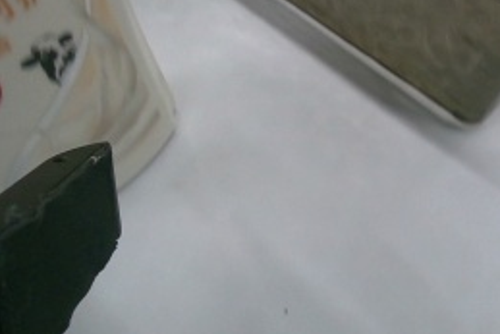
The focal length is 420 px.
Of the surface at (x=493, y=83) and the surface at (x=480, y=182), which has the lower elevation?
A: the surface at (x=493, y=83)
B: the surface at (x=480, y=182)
B
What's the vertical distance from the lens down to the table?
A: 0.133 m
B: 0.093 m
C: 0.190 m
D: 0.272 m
C
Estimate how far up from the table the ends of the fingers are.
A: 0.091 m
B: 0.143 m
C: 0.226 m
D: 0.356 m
A
